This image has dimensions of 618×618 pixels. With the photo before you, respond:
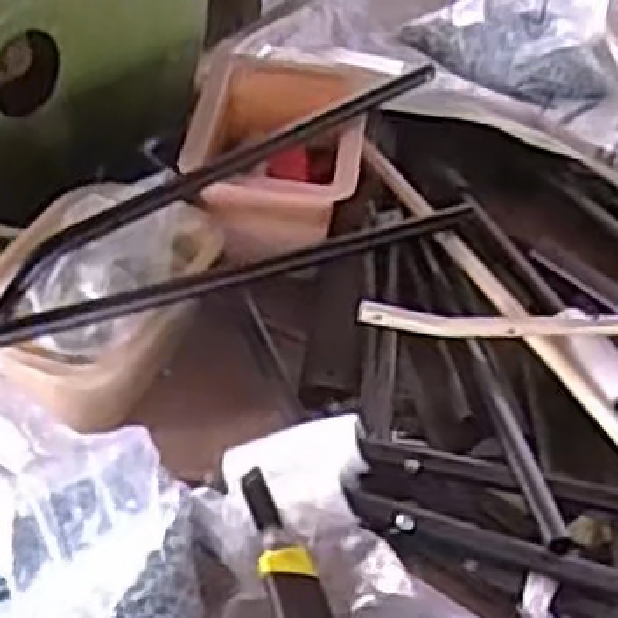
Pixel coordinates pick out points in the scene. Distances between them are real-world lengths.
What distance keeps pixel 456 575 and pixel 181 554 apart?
167 mm

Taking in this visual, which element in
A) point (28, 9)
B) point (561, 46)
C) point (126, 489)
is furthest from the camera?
point (561, 46)

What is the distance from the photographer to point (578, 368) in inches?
31.79

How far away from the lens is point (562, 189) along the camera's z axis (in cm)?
102.1

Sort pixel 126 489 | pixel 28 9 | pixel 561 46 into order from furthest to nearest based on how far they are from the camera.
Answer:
pixel 561 46
pixel 28 9
pixel 126 489

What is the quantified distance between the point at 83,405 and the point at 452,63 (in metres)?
0.659

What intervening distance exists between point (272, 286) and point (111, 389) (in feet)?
0.516

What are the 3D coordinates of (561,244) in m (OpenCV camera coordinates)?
(0.205, -0.051, 0.951)

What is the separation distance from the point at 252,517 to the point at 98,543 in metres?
0.094

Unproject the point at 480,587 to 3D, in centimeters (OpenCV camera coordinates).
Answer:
(10.4, 16.8, 68.8)

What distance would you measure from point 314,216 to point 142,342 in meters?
0.208

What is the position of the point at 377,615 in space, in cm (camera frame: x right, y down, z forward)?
(4.0, 17.8, 66.1)

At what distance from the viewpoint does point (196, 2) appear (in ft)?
3.514

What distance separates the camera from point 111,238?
0.828 metres

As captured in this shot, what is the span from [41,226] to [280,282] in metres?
0.179

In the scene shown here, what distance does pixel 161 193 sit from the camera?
2.839 ft

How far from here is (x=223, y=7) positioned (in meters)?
1.402

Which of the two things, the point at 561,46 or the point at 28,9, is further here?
the point at 561,46

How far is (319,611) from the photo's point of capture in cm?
66.8

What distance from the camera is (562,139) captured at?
42.86 inches

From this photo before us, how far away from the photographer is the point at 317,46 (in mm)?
1227
